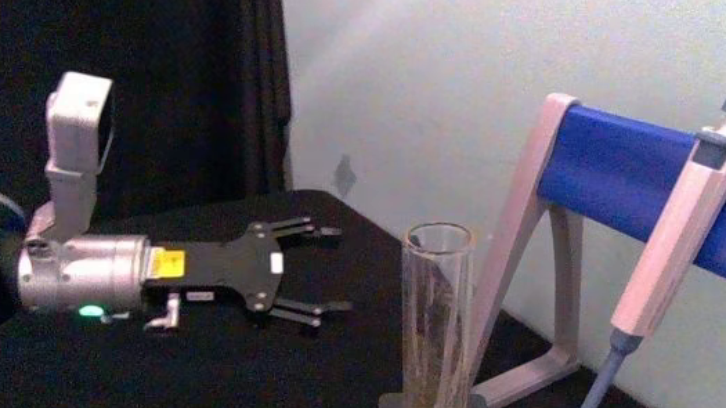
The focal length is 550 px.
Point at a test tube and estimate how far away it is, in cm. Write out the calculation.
Location: (430, 361)
Opposite edges: (403, 372), (468, 372)
Size in pixels = 468 - 403 = 65 px
Physical size ~ 1.6 cm
Depth = focal length * physical size / size in pixels = 550 * 1.6 / 65 = 13.5 cm
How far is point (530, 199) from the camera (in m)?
0.40
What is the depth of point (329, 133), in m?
0.91
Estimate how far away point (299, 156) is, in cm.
102.8
